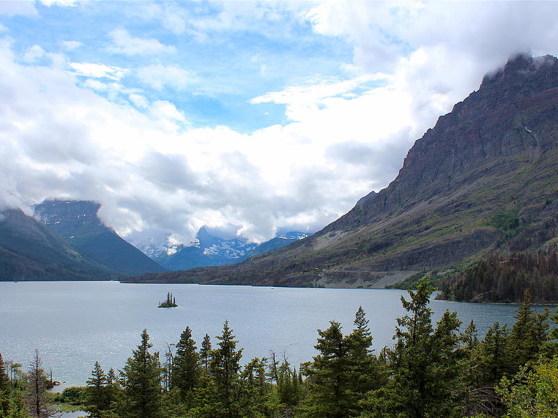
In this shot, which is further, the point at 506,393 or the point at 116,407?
the point at 116,407

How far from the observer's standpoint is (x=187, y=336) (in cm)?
7124

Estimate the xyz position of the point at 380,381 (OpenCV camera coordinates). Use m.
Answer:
(11.33, 19.34, 47.56)

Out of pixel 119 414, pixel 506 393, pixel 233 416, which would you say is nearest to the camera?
pixel 506 393

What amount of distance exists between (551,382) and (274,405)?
2668 centimetres

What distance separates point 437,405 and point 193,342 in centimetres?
5281

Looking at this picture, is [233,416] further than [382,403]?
Yes

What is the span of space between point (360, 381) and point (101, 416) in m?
28.6

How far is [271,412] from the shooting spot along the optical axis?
147ft

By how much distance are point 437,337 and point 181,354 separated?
173 ft

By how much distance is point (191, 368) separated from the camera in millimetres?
66880

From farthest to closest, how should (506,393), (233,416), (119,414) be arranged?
1. (119,414)
2. (233,416)
3. (506,393)

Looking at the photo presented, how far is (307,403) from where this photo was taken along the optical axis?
124 feet

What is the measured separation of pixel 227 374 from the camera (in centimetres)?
3360

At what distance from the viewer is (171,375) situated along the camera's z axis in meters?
68.9

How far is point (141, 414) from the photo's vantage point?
37685 mm

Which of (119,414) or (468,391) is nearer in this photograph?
(468,391)

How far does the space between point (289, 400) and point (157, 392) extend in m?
31.6

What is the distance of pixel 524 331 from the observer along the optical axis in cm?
4914

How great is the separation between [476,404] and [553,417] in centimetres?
1044

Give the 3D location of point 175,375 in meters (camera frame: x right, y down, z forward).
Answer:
(-16.39, 26.46, 66.85)

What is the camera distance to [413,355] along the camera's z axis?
2520cm

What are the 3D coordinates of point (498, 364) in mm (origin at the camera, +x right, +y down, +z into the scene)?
(22829, 16275, 44447)
